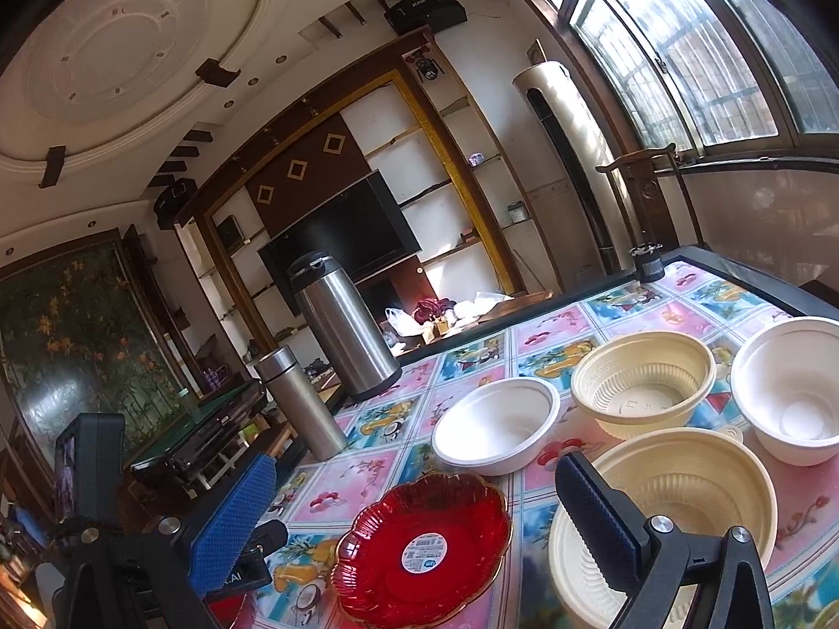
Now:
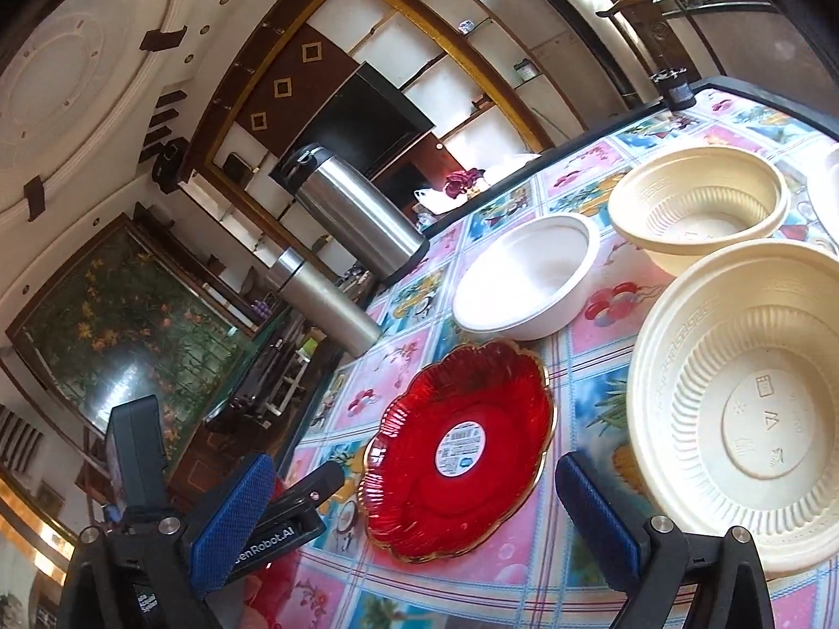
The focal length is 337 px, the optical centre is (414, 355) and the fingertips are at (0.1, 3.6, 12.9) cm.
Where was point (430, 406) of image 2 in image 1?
[399, 517]
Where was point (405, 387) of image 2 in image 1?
[377, 497]
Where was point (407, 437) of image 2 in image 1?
[378, 538]
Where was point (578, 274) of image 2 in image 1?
[539, 432]
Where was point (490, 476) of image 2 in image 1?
[450, 576]
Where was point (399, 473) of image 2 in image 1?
[368, 566]
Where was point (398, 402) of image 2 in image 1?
[371, 509]
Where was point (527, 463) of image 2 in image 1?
[484, 567]
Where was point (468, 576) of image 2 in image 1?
out of view
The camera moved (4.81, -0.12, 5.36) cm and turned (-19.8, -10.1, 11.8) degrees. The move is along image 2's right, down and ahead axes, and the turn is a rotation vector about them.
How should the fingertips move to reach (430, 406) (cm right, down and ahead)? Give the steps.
Match in image 1: (399, 517)
Lens distortion: small
Without the rotation = (399, 517) rotated by (19.8, 10.1, -11.8) degrees = (477, 385)
Disparity in x = 477 - 430 = 47 px
Pixels from centre = 477 - 414 = 63 px
Depth = (focal length × move right - pixels from centre × move ahead) / disparity = (337 × 4.81 - 63 × 5.36) / 47 = (1620.97 - 337.68) / 47 = 1283.29 / 47 = 27.3 cm
Right of the camera = (x - centre x) × depth / focal length = (430 - 414) × 27.3 / 337 = 1.3 cm
Down from the camera = (y - centre y) × depth / focal length = (406 - 355) × 27.3 / 337 = 4.1 cm
From the fingertips = (right, down, depth) - fingertips = (1.3, 4.1, 27.3) - (0.1, 3.6, 12.9) = (1.2, 0.5, 14.4) cm
Between the fingers? no
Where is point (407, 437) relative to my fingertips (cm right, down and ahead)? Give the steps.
Match in image 1: (378, 538)
Lens distortion: significant, but it mostly cancels in the depth
Without the rotation = (378, 538) rotated by (19.8, 10.1, -11.8) degrees = (461, 405)
Disparity in x = 461 - 407 = 54 px
Pixels from centre = 461 - 414 = 47 px
Depth = (focal length × move right - pixels from centre × move ahead) / disparity = (337 × 4.81 - 47 × 5.36) / 54 = (1620.97 - 251.92) / 54 = 1369.05 / 54 = 25.4 cm
Right of the camera = (x - centre x) × depth / focal length = (407 - 414) × 25.4 / 337 = -0.5 cm
Down from the camera = (y - centre y) × depth / focal length = (437 - 355) × 25.4 / 337 = 6.2 cm
From the fingertips = (right, down, depth) - fingertips = (-0.5, 6.2, 25.4) - (0.1, 3.6, 12.9) = (-0.6, 2.6, 12.5) cm
Between the fingers? no
